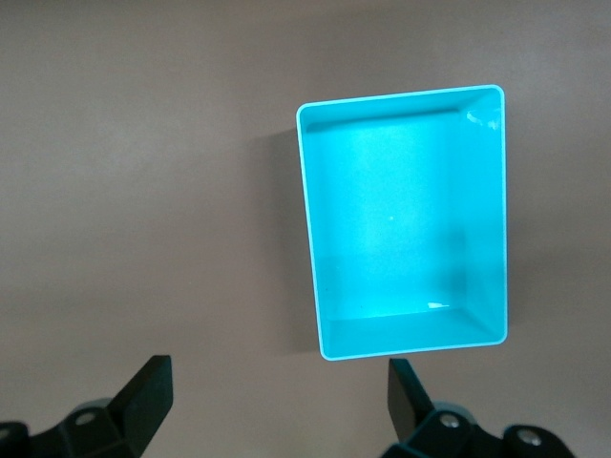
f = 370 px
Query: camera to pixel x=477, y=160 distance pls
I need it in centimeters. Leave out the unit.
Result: 49.6
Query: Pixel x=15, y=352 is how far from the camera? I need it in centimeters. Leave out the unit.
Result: 57.0
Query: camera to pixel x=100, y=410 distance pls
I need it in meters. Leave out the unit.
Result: 0.109
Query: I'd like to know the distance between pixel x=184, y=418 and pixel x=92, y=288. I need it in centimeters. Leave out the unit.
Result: 25.1
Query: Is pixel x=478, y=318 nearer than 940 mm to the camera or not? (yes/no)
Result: yes
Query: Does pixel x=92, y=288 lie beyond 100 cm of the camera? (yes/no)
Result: no
